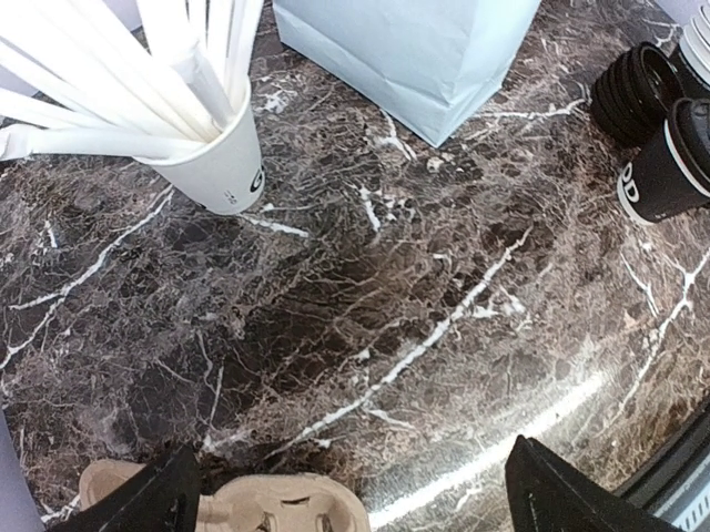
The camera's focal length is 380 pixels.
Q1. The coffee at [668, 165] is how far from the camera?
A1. About 21.6 cm from the camera.

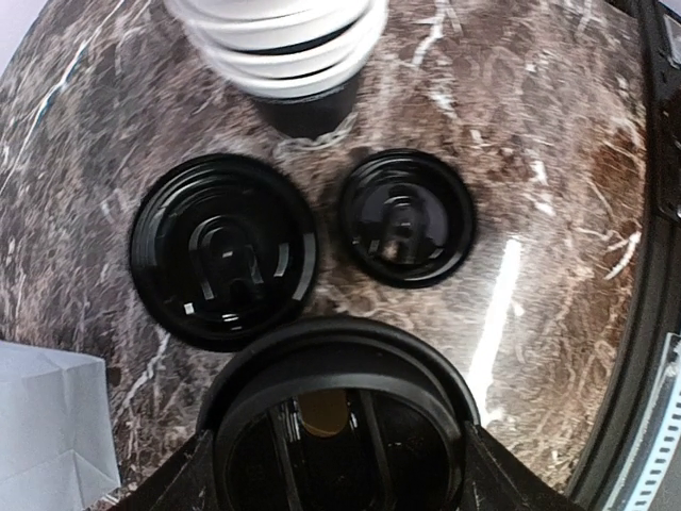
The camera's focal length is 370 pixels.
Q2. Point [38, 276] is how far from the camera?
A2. About 25.1 cm from the camera.

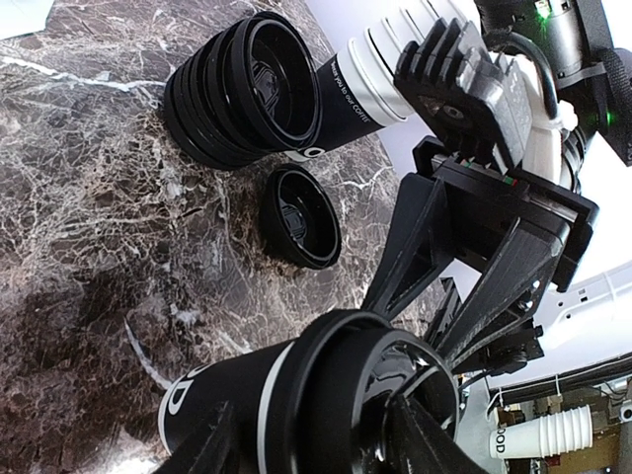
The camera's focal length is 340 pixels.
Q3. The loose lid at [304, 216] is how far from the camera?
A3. About 29.5 cm from the camera.

